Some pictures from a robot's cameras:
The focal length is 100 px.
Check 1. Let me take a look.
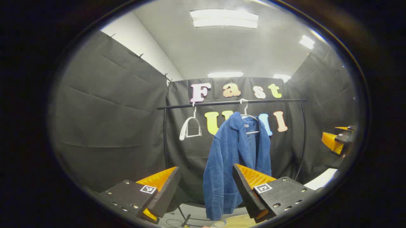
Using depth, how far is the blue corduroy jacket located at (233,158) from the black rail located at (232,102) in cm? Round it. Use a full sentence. The straight-line distance between the blue corduroy jacket located at (233,158) and the black rail located at (232,102) is 31 cm.
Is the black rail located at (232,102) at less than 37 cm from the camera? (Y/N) N.
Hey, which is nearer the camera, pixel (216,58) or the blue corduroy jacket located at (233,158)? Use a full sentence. Out of pixel (216,58) and the blue corduroy jacket located at (233,158), closest to the camera is the blue corduroy jacket located at (233,158).
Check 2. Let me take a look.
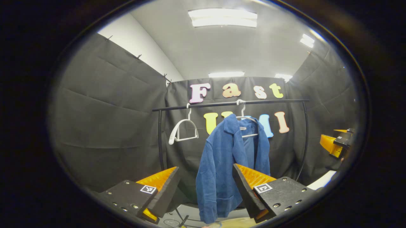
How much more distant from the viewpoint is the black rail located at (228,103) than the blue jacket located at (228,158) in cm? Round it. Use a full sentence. Subtracting the depth of the blue jacket located at (228,158) from that of the black rail located at (228,103) gives 14 cm.
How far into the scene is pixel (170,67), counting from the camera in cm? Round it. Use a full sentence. Pixel (170,67) has a depth from the camera of 205 cm.
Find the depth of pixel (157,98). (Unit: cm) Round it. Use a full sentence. Seen from the camera, pixel (157,98) lies at a depth of 120 cm.
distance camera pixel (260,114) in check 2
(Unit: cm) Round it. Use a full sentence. Relative to the camera, pixel (260,114) in check 2 sits at a depth of 99 cm.
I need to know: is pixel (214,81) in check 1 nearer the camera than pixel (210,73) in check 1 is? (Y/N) Y.
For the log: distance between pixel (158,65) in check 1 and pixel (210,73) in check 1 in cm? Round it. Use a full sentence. A straight line from pixel (158,65) in check 1 to pixel (210,73) in check 1 would be 170 cm long.
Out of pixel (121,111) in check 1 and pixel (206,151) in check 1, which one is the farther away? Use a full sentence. Of pixel (121,111) in check 1 and pixel (206,151) in check 1, the one sitting further away is pixel (206,151) in check 1.
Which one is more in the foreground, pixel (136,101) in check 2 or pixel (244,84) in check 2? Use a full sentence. When pixel (136,101) in check 2 and pixel (244,84) in check 2 are compared by distance to the camera, the closer is pixel (136,101) in check 2.
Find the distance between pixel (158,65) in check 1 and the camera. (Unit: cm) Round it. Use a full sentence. From the lens, pixel (158,65) in check 1 is about 158 cm away.
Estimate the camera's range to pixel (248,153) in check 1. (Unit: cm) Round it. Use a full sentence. The distance between the lens and pixel (248,153) in check 1 is 36 cm.
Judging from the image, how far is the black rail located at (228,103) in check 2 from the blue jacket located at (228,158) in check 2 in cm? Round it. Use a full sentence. Taking depth into account, the black rail located at (228,103) in check 2 and the blue jacket located at (228,158) in check 2 are 29 cm apart.
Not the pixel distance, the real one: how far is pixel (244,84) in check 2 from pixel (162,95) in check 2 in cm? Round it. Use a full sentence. Measured in 3D, the distance from pixel (244,84) in check 2 to pixel (162,95) in check 2 is 114 cm.
